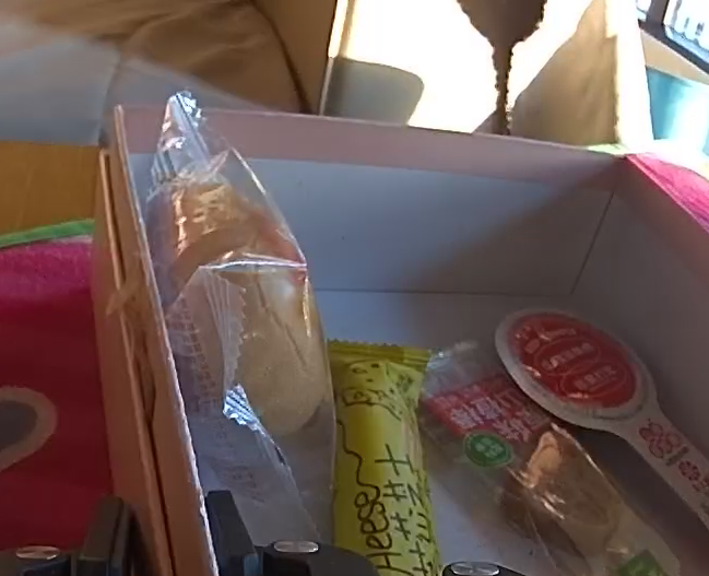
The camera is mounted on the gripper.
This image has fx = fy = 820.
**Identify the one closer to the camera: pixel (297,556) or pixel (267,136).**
pixel (297,556)

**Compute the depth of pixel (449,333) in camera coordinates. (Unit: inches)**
11.3

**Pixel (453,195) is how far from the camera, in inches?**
11.3

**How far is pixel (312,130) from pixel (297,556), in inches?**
7.2

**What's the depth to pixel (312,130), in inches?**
10.1

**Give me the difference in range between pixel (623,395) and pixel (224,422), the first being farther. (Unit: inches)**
4.1

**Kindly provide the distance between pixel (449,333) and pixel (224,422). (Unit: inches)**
5.6

